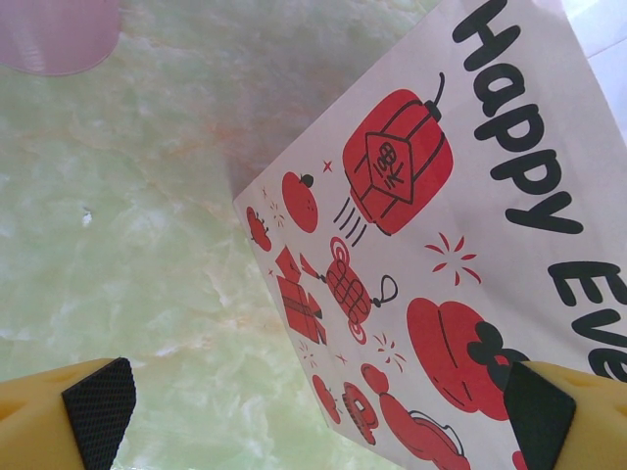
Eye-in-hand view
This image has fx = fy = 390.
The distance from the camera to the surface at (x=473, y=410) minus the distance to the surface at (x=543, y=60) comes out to 6 cm.
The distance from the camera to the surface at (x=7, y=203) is 25 cm.
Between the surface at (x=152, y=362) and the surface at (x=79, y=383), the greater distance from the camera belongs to the surface at (x=152, y=362).
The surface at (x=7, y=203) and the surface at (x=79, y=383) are 24 cm apart.
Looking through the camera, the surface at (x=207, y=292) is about 30 cm away.
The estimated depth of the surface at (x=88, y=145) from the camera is 28 cm.
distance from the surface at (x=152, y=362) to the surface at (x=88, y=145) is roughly 17 cm
